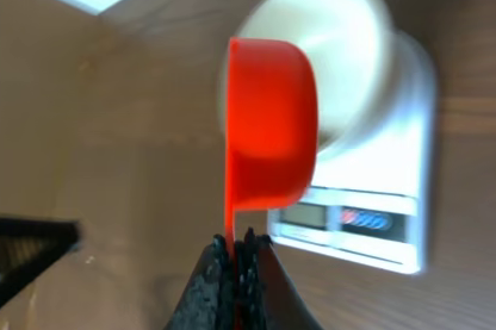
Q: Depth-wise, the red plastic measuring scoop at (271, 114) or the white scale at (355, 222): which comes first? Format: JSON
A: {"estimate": "red plastic measuring scoop"}
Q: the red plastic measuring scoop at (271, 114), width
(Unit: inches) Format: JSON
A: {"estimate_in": 1}
